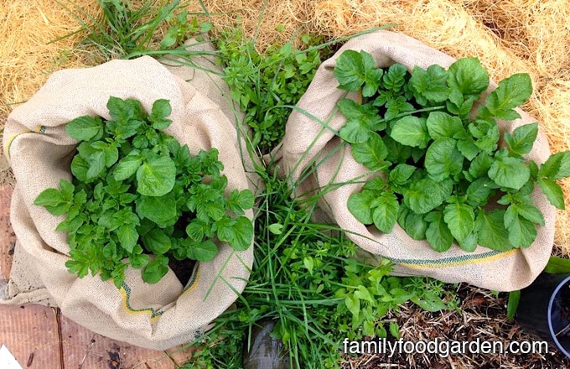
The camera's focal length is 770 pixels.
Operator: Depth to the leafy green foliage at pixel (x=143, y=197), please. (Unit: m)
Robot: 1.213 meters
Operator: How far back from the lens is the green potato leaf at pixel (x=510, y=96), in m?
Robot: 1.249 meters
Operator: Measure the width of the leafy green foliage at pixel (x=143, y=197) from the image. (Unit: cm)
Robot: 30.7 centimeters
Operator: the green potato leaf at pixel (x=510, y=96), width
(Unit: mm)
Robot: 58 millimeters
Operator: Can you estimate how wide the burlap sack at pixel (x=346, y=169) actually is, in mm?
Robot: 499 millimeters
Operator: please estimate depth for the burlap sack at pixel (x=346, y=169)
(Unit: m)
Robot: 1.329 meters
